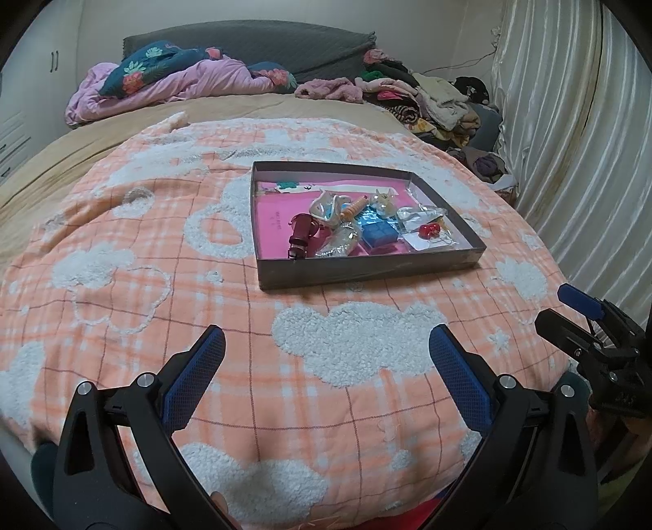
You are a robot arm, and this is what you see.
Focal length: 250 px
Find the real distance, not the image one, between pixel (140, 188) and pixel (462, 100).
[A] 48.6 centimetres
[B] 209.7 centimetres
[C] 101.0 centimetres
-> [B] 209.7 centimetres
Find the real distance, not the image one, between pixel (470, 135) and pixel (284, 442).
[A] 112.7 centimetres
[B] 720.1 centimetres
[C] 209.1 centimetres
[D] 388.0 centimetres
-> [C] 209.1 centimetres
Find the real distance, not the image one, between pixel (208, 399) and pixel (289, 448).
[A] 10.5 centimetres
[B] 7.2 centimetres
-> [B] 7.2 centimetres
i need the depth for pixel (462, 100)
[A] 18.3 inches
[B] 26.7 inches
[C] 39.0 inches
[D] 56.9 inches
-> [D] 56.9 inches
